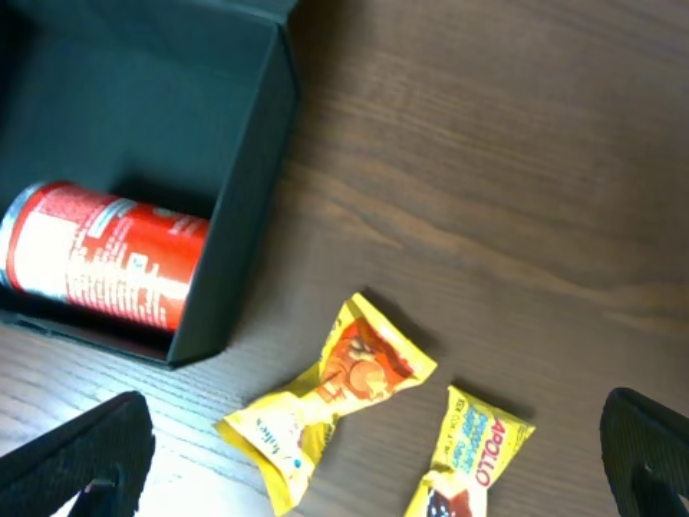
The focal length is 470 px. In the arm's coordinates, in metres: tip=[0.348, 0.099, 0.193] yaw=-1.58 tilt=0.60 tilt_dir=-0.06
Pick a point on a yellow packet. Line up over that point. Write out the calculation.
Yellow packet: at (371, 365)
Where the gripper would land: (357, 370)
Error right in the image ≈ 0.007 m
Error up in the image ≈ 0.002 m
Image right, in the arm's axes = (cos(yaw), sin(yaw)) = (cos(-1.58), sin(-1.58)) = (-0.009, -1.000)
Image up, in the arm's axes = (-sin(yaw), cos(yaw)) = (1.000, -0.009)
Move = error right · image right + error up · image up = 0.007 · (-0.009, -1.000) + 0.002 · (1.000, -0.009) = (0.002, -0.007) m
Goal = tip + move = (0.348, 0.099) + (0.002, -0.007) = (0.350, 0.092) m
Length of the move = √(0.002² + (-0.007)²) = 0.007 m
Already lined up (within 0.02 m)? 0.007 < 0.02, so yes
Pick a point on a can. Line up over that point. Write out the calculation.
Can: at (96, 250)
Where the gripper would land: (357, 370)
Error right in the image ≈ -0.132 m
Error up in the image ≈ 0.059 m
Image right, in the arm's axes = (cos(yaw), sin(yaw)) = (cos(-1.58), sin(-1.58)) = (-0.009, -1.000)
Image up, in the arm's axes = (-sin(yaw), cos(yaw)) = (1.000, -0.009)
Move = error right · image right + error up · image up = -0.132 · (-0.009, -1.000) + 0.059 · (1.000, -0.009) = (0.060, 0.131) m
Goal = tip + move = (0.348, 0.099) + (0.060, 0.131) = (0.408, 0.230) m
Length of the move = √(0.060² + 0.131²) = 0.144 m
Already lined up (within 0.02 m)? 0.144 ≥ 0.02, so no
